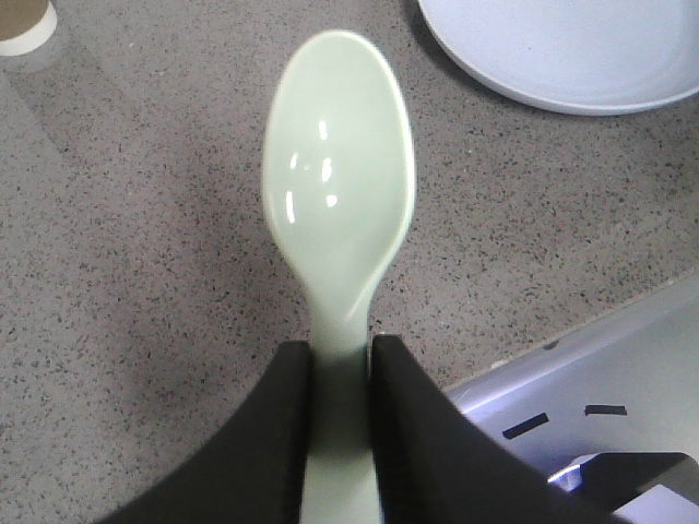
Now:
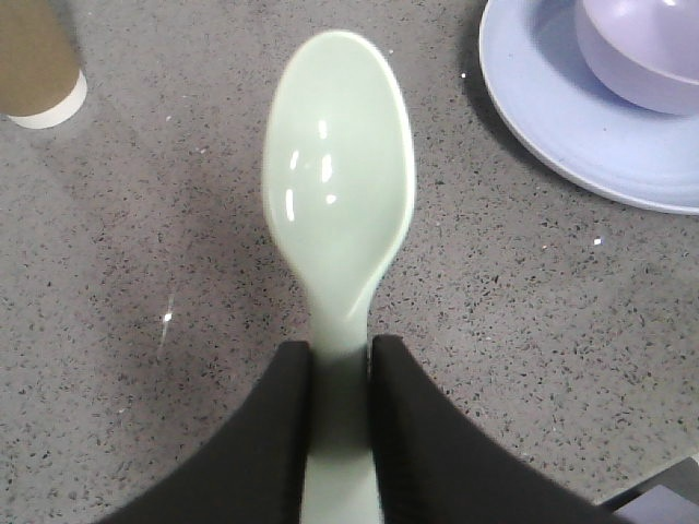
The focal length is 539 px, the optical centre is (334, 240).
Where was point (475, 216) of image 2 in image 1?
hidden
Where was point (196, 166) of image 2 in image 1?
[154, 85]
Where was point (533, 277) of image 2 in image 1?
[455, 173]
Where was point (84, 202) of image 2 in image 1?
[51, 117]
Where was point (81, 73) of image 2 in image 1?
[50, 4]
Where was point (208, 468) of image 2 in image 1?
on the gripper
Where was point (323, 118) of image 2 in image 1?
moved
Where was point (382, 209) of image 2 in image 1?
moved
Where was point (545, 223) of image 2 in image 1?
[469, 127]
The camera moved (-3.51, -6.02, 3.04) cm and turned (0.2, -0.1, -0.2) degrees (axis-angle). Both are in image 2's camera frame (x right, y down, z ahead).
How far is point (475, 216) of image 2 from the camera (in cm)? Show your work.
In image 1: hidden, so can't triangulate
Depth by eye ≈ 31.6 cm
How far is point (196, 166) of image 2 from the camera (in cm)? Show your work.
In image 1: (154, 85)
Lens distortion: small
With the camera's turn undone = (154, 85) rotated by (-0.2, 0.1, 0.2) degrees = (156, 86)
Parallax in y = 86 − 166 = -80 px
Pixels from centre = 86 − 240 = -154 px
Depth = (focal length × move down − pixels from centre × move ahead) ÷ parallax = (539 × (-6.02) − (-154) × 3.04) ÷ (-80) = (-3244.78 − (-468.16)) ÷ (-80) = -2776.62 ÷ (-80) = 34.7 cm
